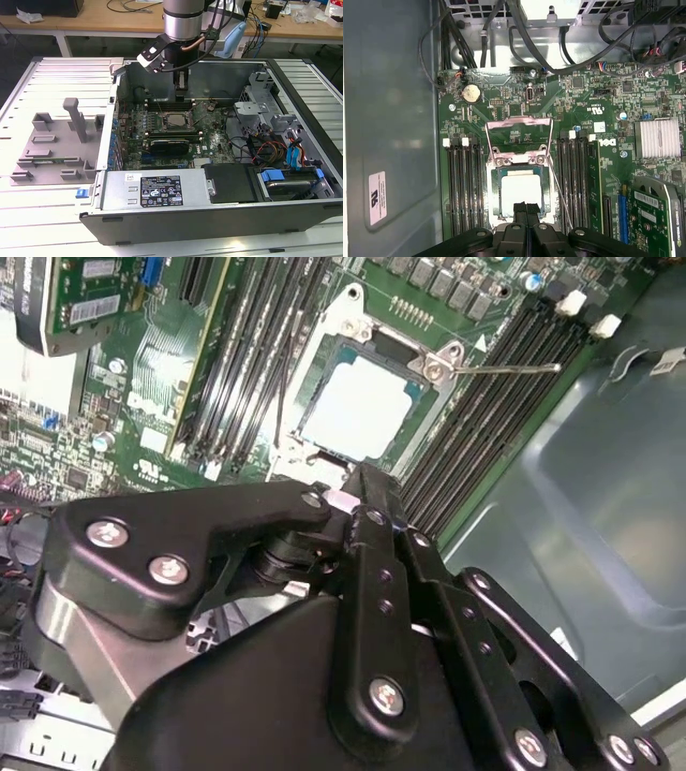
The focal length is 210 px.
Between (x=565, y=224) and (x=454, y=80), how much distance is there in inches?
8.10

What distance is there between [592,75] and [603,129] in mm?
65

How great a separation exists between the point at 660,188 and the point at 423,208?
8.55 inches

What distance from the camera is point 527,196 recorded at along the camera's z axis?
0.24 m

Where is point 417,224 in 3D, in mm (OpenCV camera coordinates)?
(-87, 84, 189)

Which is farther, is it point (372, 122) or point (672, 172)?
point (672, 172)

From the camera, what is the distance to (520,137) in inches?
9.70

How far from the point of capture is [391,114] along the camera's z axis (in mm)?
153

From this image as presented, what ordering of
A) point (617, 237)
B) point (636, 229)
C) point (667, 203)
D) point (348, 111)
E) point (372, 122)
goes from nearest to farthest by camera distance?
point (348, 111) → point (372, 122) → point (667, 203) → point (636, 229) → point (617, 237)

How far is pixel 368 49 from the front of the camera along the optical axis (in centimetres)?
12.8

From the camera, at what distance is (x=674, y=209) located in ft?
0.57

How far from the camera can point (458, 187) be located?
0.793 ft

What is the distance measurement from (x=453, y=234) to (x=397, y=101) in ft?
0.54

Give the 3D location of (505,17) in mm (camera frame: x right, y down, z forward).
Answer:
(-11, -139, 257)

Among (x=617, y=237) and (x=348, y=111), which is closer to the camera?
(x=348, y=111)

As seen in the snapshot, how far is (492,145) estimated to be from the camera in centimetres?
24.4

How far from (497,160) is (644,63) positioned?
0.651 ft

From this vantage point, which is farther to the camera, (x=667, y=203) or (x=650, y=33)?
(x=650, y=33)

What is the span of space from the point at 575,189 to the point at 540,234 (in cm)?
15.1

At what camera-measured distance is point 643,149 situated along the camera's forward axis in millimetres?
237

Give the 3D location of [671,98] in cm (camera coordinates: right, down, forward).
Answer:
(18.7, -3.9, 24.9)

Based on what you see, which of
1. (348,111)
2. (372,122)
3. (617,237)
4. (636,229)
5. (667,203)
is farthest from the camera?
(617,237)

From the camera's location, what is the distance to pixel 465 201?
243mm
